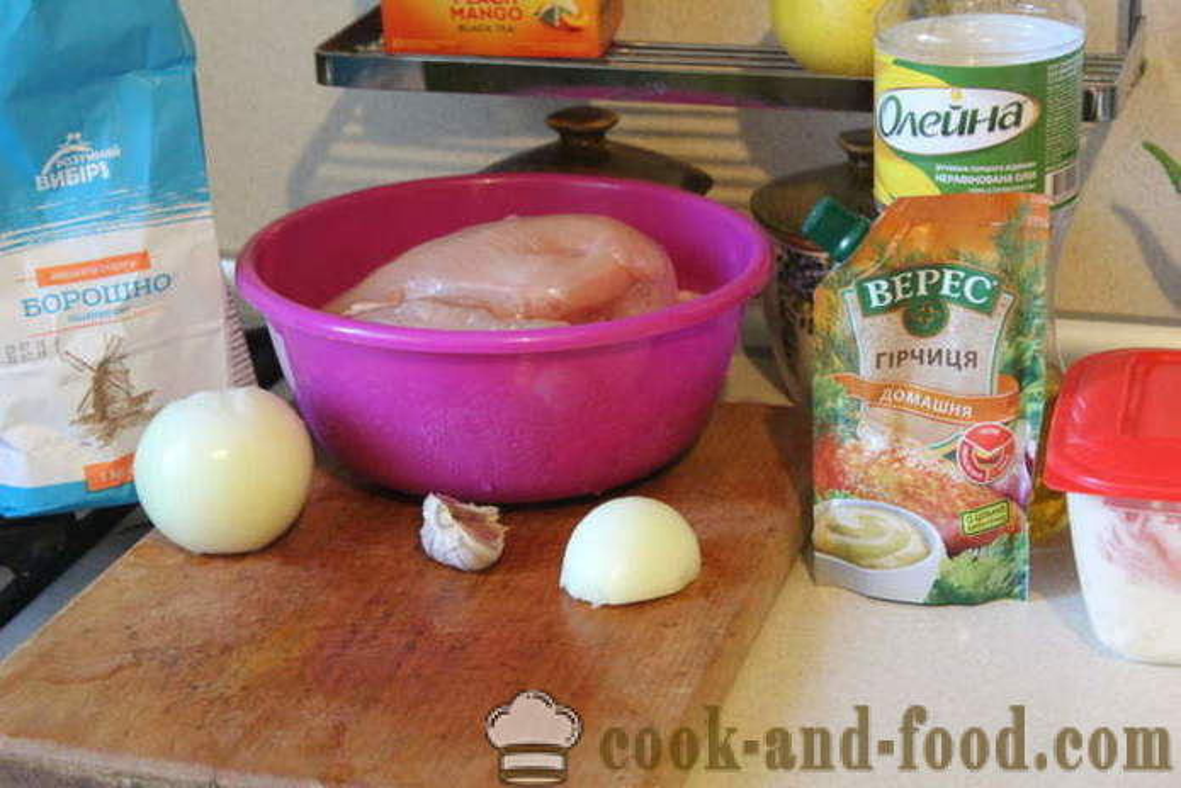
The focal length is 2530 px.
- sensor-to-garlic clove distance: 1132 millimetres
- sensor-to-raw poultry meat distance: 1183 millimetres
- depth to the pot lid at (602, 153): 1329 millimetres
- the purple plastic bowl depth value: 1127 millimetres
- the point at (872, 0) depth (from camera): 1181 millimetres
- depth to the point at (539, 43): 1243 millimetres
